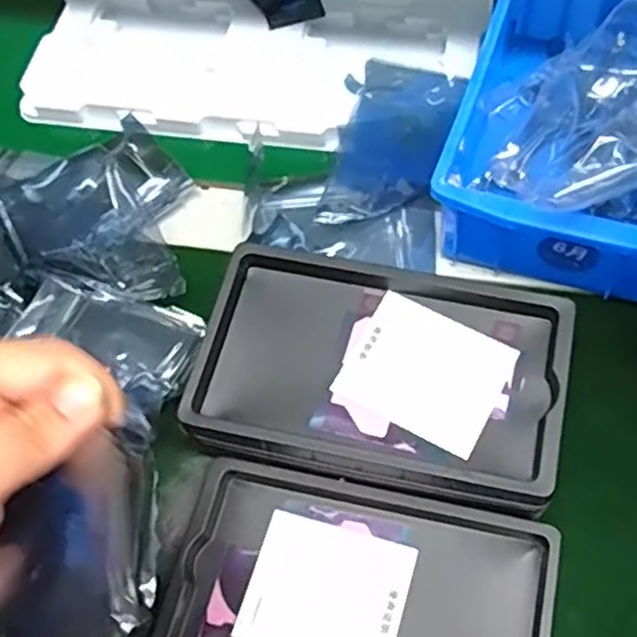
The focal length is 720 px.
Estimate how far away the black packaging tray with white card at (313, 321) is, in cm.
32.0
